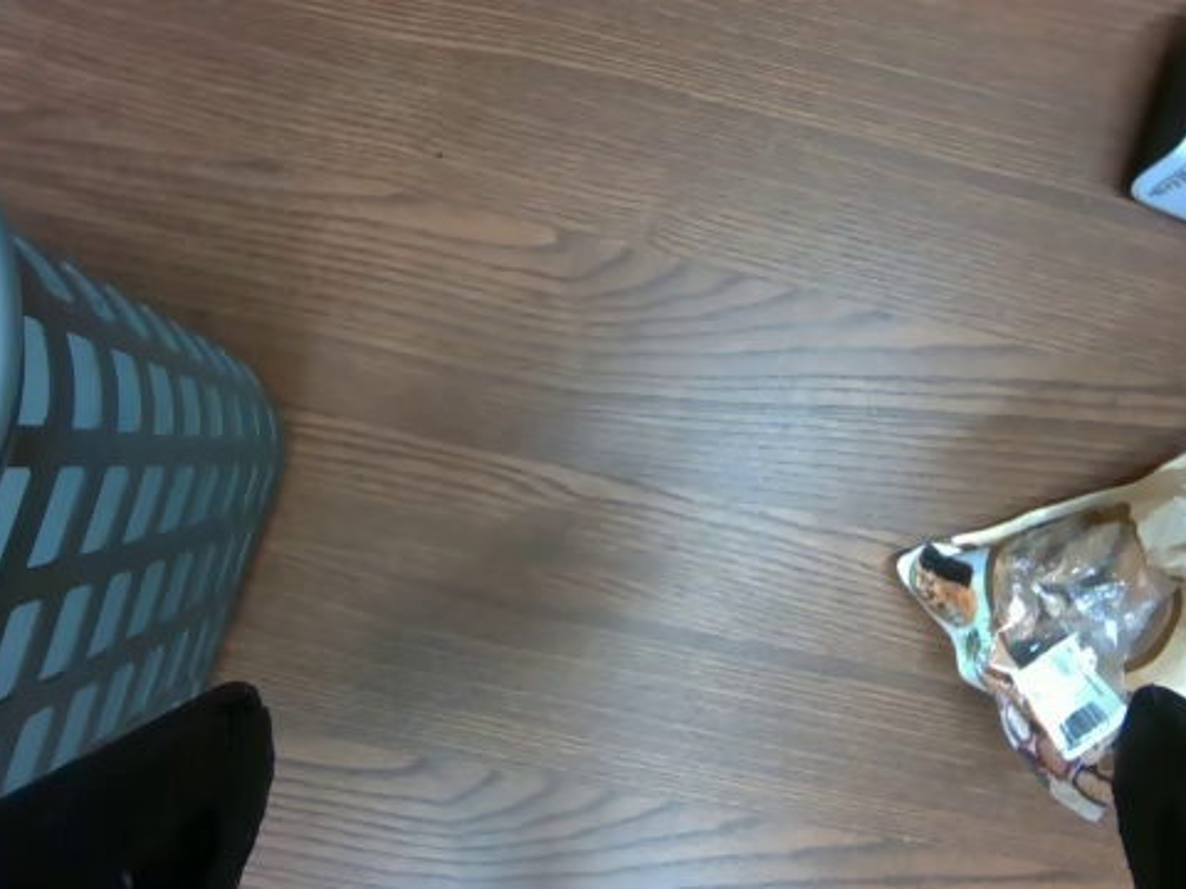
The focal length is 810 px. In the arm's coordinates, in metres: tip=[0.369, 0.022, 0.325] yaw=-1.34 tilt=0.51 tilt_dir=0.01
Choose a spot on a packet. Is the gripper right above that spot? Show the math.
Packet: at (1127, 591)
Where the gripper would land: (605, 534)
Error right in the picture ≈ 0.267 m
Error up in the picture ≈ -0.027 m
Picture right, in the arm's axes = (cos(yaw), sin(yaw)) = (cos(-1.34), sin(-1.34)) = (0.229, -0.973)
Picture up, in the arm's axes = (-sin(yaw), cos(yaw)) = (0.973, 0.229)
Move = error right × picture right + error up × picture up = 0.267 × (0.229, -0.973) + (-0.027) × (0.973, 0.229) = (0.035, -0.266) m
New position = tip + move = (0.369, 0.022) + (0.035, -0.266) = (0.404, -0.244) m
Distance to move = √(0.035² + (-0.266)²) = 0.268 m
Lined up (within 0.02 m)? 0.268 ≥ 0.02, so no
